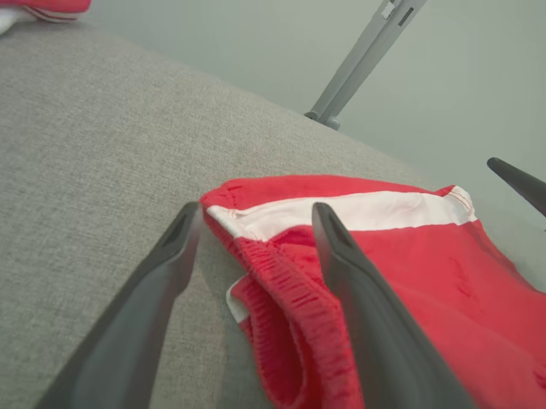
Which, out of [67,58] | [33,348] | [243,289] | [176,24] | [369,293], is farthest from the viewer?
[176,24]

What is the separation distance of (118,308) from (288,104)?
0.652m

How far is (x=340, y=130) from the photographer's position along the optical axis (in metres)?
0.726

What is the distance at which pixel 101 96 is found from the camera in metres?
0.185

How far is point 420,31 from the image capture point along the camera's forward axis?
0.555 m

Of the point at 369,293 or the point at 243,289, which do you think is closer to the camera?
the point at 369,293

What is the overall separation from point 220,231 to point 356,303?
0.264ft

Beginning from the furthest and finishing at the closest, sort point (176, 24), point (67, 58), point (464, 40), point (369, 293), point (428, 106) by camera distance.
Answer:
point (428, 106) → point (464, 40) → point (176, 24) → point (67, 58) → point (369, 293)

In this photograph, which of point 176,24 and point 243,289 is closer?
point 243,289

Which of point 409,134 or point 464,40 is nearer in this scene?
point 464,40

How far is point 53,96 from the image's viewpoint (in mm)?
165

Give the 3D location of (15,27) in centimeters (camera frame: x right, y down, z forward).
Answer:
(-20.6, -14.2, 19.1)

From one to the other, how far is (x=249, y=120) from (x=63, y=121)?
0.150 metres

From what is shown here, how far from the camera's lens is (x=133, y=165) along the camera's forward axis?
161mm

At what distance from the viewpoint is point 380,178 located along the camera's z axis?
305 millimetres

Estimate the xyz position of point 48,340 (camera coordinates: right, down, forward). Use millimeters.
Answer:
(-85, 52, 97)

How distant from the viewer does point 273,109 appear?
30.8 cm

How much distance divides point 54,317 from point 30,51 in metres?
0.202

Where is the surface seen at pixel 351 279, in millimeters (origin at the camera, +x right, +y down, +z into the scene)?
(21, 20, 77)

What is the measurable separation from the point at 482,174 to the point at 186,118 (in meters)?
0.920

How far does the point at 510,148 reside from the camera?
776 mm

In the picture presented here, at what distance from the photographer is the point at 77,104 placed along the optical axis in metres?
0.169

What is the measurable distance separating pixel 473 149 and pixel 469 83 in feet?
0.687
